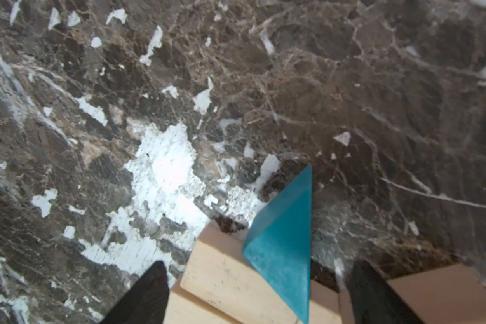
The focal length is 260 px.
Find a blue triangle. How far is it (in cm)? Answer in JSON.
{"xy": [277, 242], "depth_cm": 10.6}
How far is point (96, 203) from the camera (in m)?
0.16
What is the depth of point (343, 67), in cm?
11.9
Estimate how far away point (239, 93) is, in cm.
13.1
